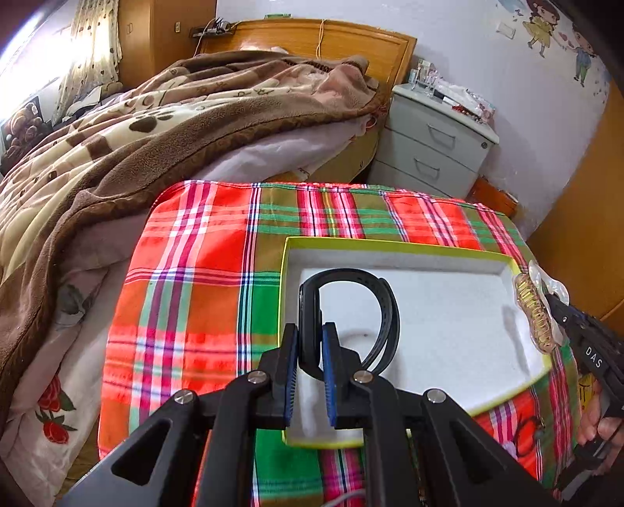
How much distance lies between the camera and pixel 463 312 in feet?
0.666

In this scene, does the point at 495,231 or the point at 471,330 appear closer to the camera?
the point at 471,330

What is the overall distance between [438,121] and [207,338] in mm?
860

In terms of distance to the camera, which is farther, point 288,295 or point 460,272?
point 460,272

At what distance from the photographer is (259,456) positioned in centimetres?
11.9

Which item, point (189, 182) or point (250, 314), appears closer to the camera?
point (250, 314)

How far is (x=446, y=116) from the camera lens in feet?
1.882

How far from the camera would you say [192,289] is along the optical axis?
18.1cm

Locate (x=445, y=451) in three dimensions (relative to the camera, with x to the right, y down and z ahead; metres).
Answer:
(0.035, 0.047, 0.040)

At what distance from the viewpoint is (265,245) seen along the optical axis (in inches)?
8.62

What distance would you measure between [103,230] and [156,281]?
17.5cm

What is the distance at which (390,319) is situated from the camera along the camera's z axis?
129 millimetres

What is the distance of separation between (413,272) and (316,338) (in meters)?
0.150

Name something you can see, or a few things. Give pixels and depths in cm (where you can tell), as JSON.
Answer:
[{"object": "black hair tie", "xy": [527, 429]}, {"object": "bed", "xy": [117, 129]}, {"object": "black wristband", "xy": [351, 312], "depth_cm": 19.1}]

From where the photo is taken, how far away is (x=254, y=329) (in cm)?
17.3

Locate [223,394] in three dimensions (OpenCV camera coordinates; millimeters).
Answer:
(-27, 39, 64)

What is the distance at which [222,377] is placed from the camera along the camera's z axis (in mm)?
148

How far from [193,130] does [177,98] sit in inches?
19.68
